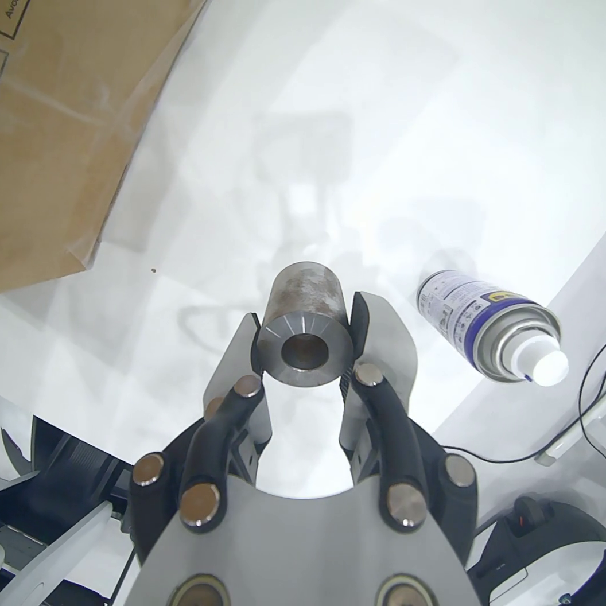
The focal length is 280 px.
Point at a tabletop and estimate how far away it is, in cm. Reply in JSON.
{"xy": [359, 143], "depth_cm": 19.1}
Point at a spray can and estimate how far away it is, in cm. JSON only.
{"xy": [486, 331], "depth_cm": 13.9}
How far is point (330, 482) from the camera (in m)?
0.291
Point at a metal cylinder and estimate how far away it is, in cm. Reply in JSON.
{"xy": [305, 322], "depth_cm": 10.0}
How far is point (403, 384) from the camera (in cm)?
9.1
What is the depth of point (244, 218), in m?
0.214
